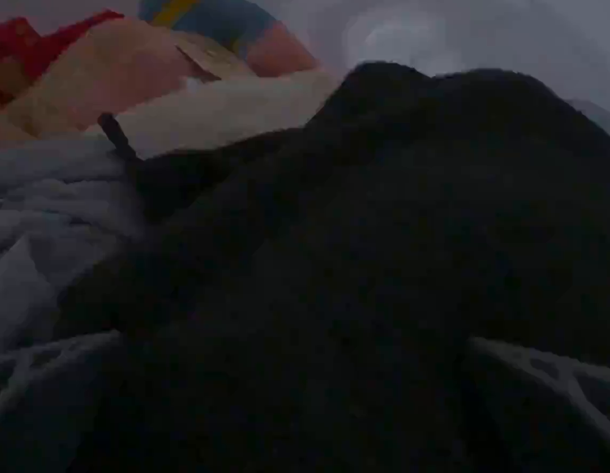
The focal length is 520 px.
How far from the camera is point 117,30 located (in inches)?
10.49

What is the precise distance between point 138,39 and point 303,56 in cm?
9.1

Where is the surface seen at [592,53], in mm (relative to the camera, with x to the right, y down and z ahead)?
(264, -164, 448)

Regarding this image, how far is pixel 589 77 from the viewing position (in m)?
0.433

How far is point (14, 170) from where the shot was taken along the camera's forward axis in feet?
0.588

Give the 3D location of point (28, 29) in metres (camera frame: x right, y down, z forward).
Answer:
(-0.163, -0.120, 0.283)

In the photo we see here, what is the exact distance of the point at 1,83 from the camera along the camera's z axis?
0.863ft

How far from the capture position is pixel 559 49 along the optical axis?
0.439 metres

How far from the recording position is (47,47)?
280mm

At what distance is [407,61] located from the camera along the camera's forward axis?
397 mm

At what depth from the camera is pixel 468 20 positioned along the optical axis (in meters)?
0.430

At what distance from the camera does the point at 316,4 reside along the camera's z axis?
0.413m

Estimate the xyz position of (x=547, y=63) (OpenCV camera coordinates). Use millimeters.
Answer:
(209, -147, 428)
